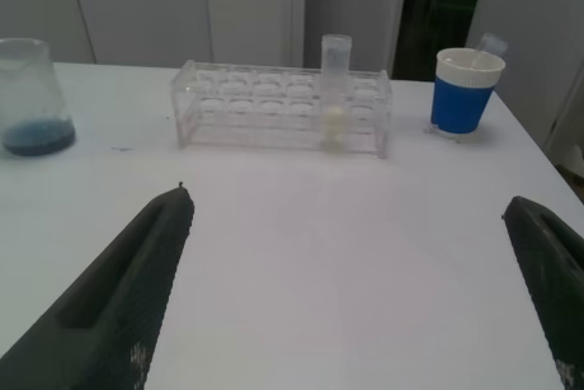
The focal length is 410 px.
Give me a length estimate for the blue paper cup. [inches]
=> I'd put the blue paper cup at 4.0 inches.
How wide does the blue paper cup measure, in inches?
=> 2.5 inches or so.
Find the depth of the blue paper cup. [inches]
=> The blue paper cup sits about 18.7 inches away.
